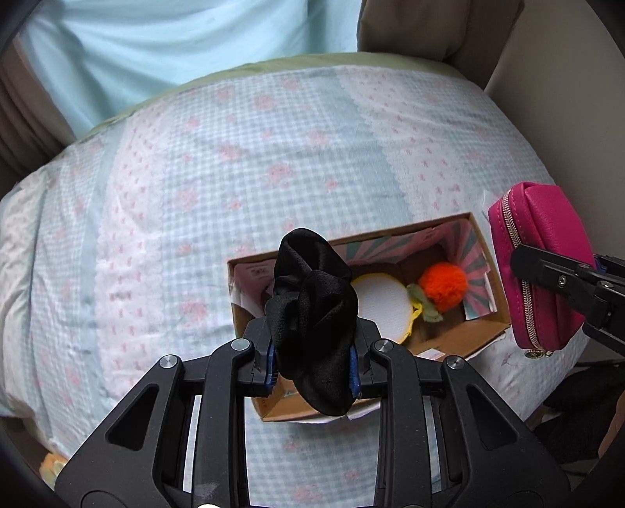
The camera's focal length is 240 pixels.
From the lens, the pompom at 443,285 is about 281 millimetres away.
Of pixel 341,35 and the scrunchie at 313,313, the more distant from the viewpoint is pixel 341,35.
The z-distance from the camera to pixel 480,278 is 270 millimetres.
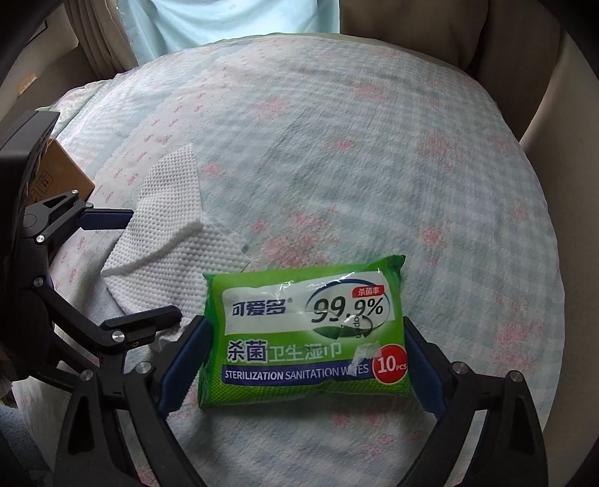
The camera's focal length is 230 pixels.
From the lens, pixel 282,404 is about 97 millimetres away.
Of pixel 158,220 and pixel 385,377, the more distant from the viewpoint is pixel 158,220.
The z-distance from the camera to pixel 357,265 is 101 millimetres.
